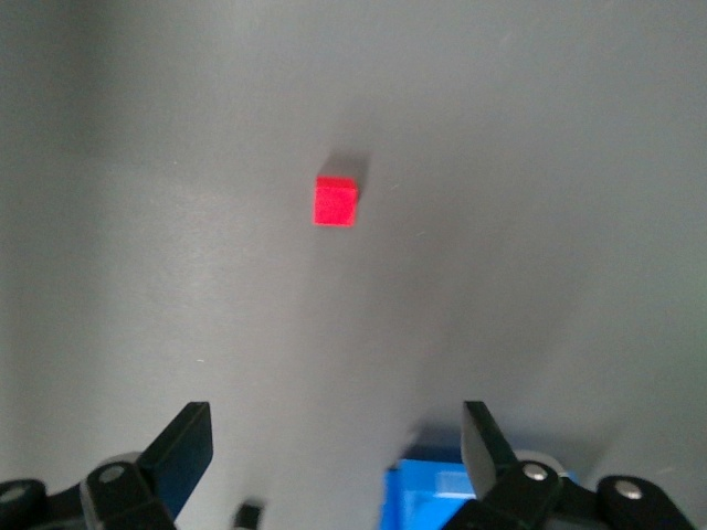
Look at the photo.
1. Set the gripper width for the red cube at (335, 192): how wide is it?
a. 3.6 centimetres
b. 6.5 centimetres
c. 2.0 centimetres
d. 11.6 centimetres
a
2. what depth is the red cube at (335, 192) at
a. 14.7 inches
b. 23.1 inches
a
